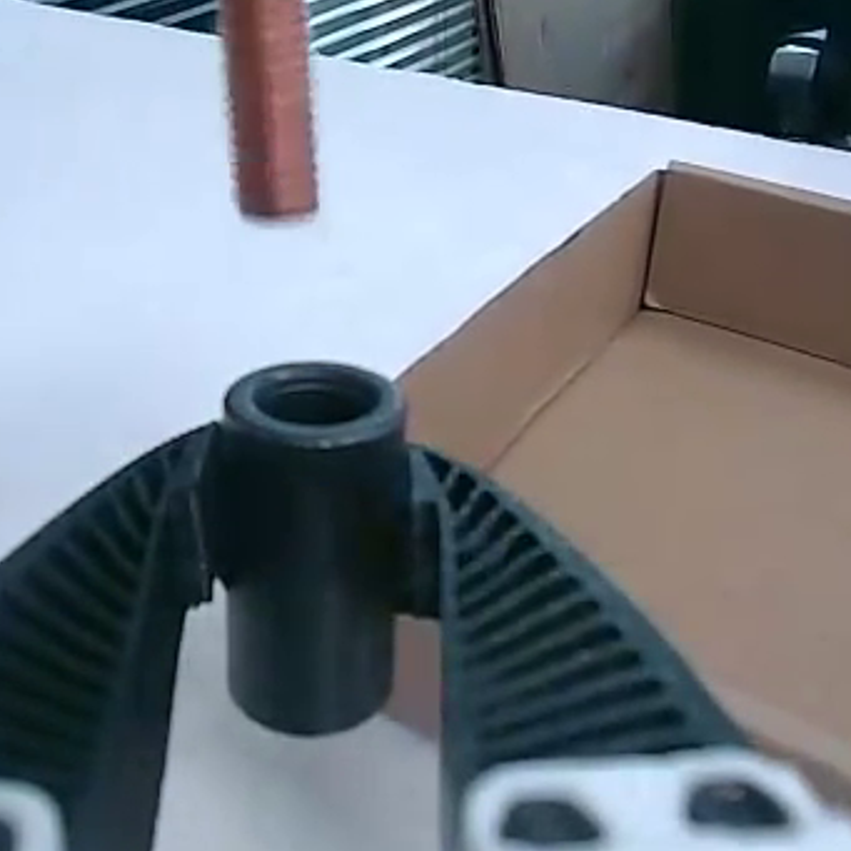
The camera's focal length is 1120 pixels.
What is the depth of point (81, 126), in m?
0.463
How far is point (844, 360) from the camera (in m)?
0.272
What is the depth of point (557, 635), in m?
0.096
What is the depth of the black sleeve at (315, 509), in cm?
12.4
